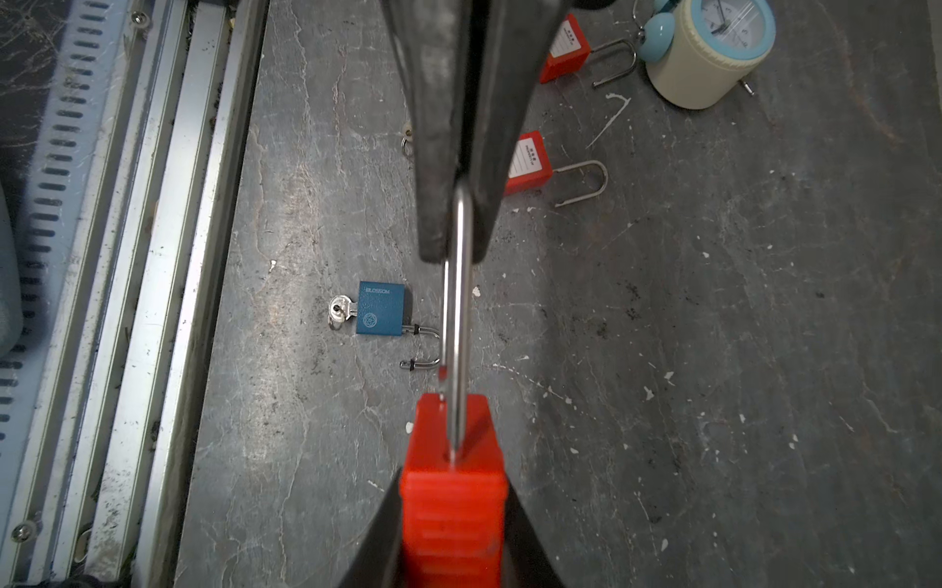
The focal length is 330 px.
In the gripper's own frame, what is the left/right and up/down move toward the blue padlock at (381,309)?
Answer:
left: 1.9 inches, down: 1.4 inches
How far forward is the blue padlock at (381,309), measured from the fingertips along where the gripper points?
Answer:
6.1 inches
